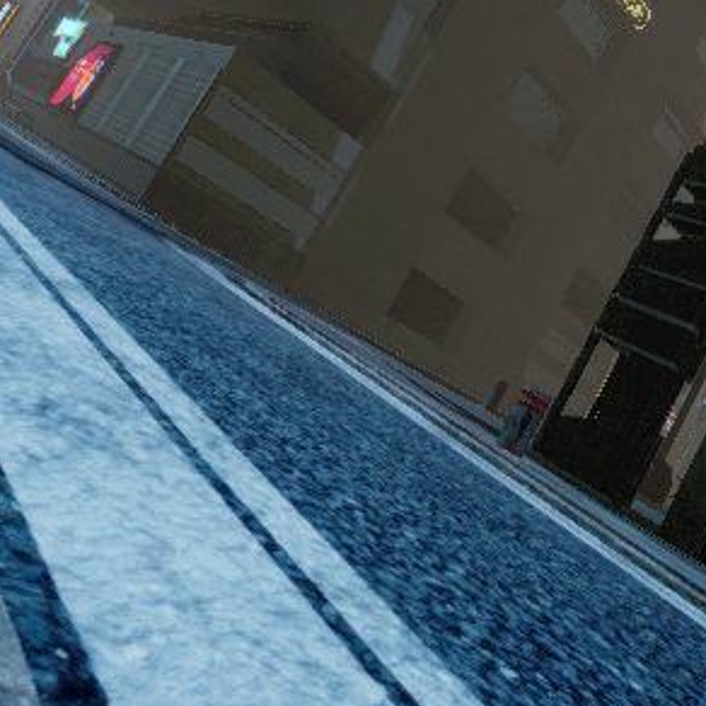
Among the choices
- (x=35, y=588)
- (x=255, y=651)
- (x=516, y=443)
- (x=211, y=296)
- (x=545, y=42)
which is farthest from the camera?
(x=545, y=42)

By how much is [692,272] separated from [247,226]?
32.4 feet

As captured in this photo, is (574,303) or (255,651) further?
(574,303)

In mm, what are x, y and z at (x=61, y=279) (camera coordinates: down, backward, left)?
(-286, -2822, 1050)

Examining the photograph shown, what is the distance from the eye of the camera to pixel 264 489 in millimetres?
1831

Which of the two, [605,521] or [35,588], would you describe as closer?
[35,588]

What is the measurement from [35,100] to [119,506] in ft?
73.2

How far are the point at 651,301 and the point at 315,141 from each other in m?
9.65

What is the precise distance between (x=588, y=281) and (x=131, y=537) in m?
24.5

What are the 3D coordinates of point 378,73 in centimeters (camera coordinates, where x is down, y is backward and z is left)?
(-616, -1611, -57)

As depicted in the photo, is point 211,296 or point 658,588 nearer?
point 658,588

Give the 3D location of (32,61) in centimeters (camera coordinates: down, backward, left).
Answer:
(-1146, -2885, 1256)

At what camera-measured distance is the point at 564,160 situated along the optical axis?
68.2 ft

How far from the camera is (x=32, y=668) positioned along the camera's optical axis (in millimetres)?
873

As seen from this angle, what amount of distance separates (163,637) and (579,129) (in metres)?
21.8

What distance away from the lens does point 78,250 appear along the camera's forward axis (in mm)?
3810

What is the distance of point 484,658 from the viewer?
1.63 m

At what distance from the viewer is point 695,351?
311 inches

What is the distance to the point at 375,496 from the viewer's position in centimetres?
242

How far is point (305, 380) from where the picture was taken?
403cm

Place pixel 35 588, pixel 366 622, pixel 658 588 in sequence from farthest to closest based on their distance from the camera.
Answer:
1. pixel 658 588
2. pixel 366 622
3. pixel 35 588

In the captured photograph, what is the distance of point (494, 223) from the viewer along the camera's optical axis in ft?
68.9

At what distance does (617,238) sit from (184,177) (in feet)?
47.9
